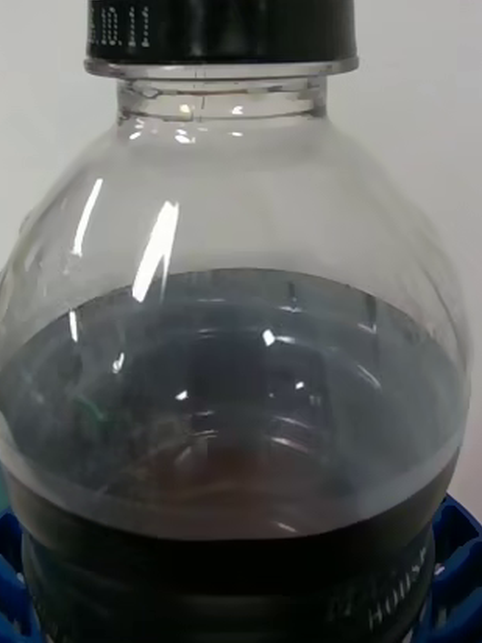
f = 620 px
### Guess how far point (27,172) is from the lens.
About 15.2 inches.

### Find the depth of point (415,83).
About 7.4 inches.

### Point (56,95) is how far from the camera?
About 13.0 inches.

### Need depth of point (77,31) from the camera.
About 11.8 inches.

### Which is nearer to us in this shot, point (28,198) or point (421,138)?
Point (421,138).

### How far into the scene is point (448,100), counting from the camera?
About 7.2 inches.

